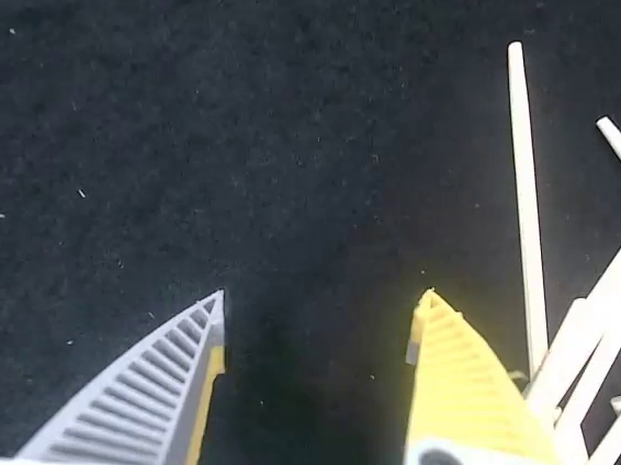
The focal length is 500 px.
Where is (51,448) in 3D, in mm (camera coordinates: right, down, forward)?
(-41, 34, 76)

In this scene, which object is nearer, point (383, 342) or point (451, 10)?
point (383, 342)

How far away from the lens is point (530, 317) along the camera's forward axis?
171mm

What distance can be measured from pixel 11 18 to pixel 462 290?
167 mm

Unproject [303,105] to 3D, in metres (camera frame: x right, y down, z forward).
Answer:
(-0.002, -0.042, 0.167)

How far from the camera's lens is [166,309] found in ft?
0.472

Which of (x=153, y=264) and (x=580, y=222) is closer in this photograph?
(x=153, y=264)

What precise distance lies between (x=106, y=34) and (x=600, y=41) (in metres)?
0.185

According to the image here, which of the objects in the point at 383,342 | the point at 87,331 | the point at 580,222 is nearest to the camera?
the point at 87,331

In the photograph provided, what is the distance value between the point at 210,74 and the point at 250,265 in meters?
0.064

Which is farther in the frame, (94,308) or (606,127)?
(606,127)

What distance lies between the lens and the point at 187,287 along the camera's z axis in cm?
14.7

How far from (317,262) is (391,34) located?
87 millimetres

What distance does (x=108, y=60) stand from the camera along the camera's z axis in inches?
6.10

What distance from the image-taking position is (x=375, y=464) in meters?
0.150

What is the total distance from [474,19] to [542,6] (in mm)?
32

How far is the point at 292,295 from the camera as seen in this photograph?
0.154 m

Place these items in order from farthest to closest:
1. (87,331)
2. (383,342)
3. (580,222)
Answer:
(580,222)
(383,342)
(87,331)

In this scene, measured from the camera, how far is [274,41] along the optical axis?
17.0cm

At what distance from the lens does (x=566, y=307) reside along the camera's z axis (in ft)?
0.575

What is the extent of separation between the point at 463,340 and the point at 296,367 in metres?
0.056

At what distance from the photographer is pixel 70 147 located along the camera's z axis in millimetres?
147

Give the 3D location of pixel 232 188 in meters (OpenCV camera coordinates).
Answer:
(-0.025, -0.014, 0.156)
